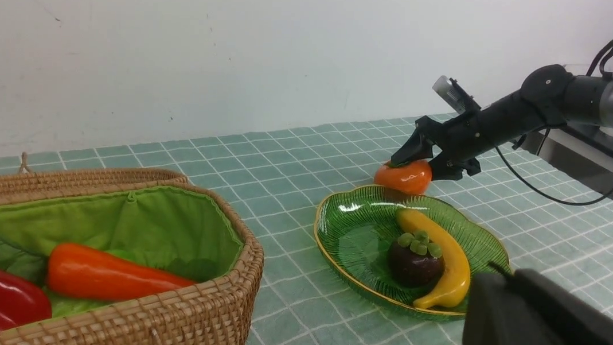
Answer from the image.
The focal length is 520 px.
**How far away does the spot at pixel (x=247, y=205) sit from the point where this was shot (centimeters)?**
75 centimeters.

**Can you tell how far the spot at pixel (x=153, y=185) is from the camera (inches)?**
19 inches.

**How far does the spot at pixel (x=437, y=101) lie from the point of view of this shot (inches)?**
48 inches.

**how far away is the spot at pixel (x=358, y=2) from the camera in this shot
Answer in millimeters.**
925 millimeters.

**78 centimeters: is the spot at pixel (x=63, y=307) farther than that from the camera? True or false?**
False.

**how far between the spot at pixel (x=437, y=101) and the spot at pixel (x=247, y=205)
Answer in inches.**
25 inches.

